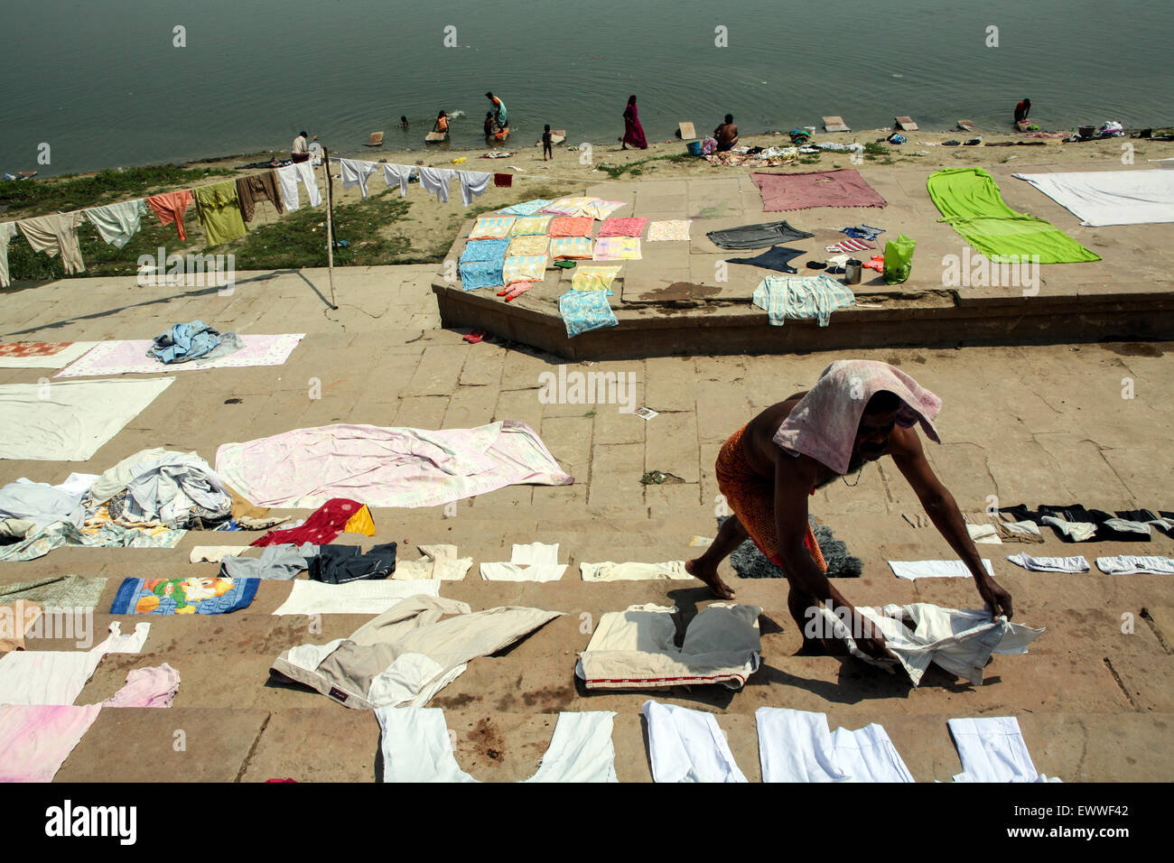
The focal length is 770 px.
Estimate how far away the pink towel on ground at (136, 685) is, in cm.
351.8
